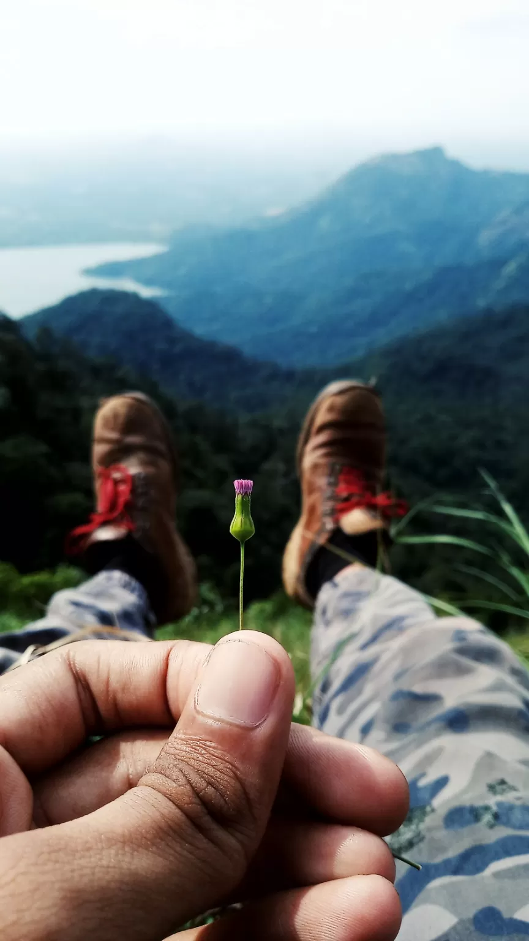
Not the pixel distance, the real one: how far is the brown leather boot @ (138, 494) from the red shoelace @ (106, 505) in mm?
36 millimeters.
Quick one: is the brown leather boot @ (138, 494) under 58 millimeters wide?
No.
